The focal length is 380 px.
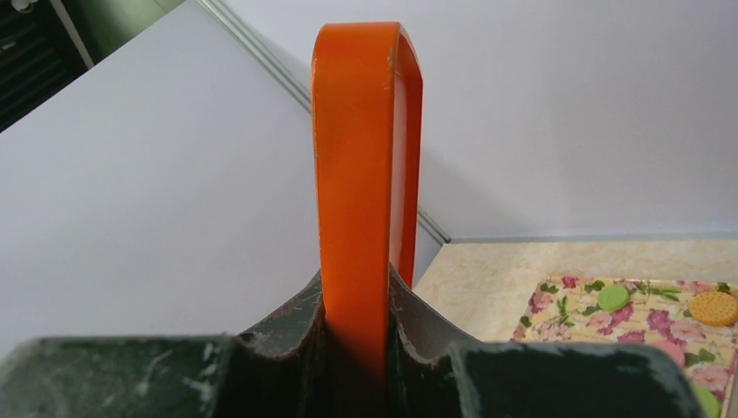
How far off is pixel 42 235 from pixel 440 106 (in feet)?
2.753

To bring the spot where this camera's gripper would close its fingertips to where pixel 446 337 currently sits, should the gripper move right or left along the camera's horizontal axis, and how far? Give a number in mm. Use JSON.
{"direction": "right", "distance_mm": 20}

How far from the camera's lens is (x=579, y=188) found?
65.3 centimetres

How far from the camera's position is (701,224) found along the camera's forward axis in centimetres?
54.8

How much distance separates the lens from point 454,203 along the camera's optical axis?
0.964 m

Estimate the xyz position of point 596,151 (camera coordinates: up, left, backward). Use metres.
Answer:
(0.092, -0.351, -0.578)

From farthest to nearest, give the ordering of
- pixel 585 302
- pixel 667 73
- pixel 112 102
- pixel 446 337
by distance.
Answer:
pixel 112 102
pixel 585 302
pixel 667 73
pixel 446 337

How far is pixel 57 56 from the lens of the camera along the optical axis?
2.284 metres

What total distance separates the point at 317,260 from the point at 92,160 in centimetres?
54.5

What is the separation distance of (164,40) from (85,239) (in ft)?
1.575

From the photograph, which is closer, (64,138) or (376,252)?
(376,252)

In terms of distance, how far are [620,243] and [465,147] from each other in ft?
1.078

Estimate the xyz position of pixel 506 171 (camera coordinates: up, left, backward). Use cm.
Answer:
(7.8, -27.2, -74.4)

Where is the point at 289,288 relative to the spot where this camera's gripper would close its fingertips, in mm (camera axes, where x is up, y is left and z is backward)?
(-173, 197, -795)

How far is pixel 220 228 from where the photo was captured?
889 mm

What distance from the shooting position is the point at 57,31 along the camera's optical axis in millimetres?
2218

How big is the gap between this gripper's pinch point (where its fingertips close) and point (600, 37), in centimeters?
47.6

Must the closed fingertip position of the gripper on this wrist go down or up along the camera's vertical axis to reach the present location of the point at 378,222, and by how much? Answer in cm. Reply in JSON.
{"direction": "up", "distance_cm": 1.8}

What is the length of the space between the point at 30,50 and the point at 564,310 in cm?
300.0

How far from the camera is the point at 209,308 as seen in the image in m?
0.867

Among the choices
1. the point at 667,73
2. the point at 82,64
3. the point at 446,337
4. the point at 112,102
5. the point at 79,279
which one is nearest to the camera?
the point at 446,337

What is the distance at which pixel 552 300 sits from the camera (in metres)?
0.665

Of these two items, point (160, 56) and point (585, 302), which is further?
point (160, 56)

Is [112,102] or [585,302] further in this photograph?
[112,102]

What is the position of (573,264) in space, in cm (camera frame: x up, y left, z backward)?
(-9.8, -37.7, -69.3)

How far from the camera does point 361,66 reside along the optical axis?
79 millimetres

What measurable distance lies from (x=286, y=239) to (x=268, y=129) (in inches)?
11.15
